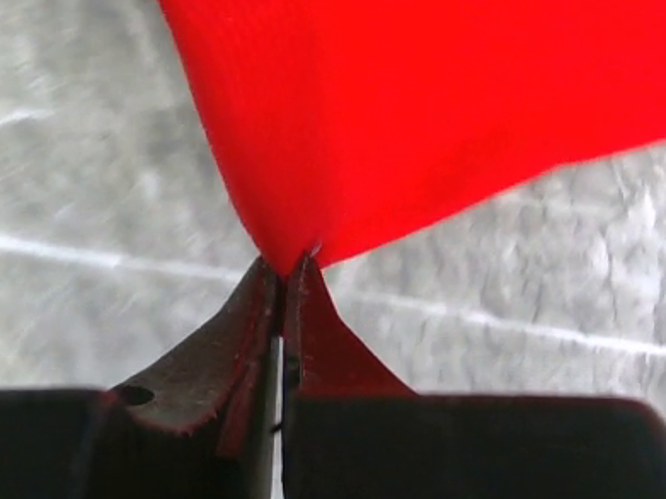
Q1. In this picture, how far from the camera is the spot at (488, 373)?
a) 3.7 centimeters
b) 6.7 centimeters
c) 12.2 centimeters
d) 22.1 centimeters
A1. d) 22.1 centimeters

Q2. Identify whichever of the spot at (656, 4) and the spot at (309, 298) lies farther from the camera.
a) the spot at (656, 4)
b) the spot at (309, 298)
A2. a) the spot at (656, 4)

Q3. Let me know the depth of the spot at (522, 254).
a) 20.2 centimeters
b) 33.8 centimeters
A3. a) 20.2 centimeters

